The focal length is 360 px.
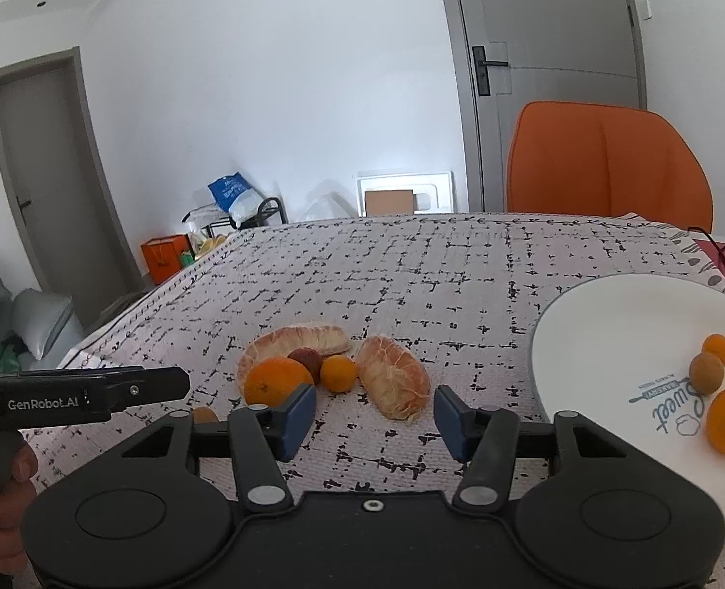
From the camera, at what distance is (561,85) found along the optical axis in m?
1.193

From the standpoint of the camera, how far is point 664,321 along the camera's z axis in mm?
188

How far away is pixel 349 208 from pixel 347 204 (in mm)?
25

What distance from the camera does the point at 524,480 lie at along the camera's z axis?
14.5 centimetres

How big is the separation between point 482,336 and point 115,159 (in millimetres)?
2949

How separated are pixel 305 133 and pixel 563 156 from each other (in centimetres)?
143.8

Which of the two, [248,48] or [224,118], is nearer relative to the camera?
[248,48]

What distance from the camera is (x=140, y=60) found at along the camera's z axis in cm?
166.3

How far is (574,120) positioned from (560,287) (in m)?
0.522

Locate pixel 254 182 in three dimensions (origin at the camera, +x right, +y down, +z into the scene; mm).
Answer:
(-621, -644, 1946)

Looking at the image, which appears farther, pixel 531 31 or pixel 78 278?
pixel 78 278

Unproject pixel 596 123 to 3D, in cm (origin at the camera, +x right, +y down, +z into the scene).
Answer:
(48.0, -36.0, 57.0)

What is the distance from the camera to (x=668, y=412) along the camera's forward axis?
5.65 inches

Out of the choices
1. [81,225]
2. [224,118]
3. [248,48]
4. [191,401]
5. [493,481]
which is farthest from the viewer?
[81,225]

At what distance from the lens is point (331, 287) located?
0.343 meters

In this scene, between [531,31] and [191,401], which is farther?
[531,31]

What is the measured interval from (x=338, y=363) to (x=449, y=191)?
5.084ft

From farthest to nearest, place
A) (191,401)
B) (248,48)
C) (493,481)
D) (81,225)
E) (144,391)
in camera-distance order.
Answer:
(81,225), (248,48), (191,401), (144,391), (493,481)

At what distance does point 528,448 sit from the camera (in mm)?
78

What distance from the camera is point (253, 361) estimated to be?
247 mm

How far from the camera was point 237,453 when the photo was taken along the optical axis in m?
0.069

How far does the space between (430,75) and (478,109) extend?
264mm

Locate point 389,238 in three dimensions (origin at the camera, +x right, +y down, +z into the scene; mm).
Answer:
(32, -69, 438)
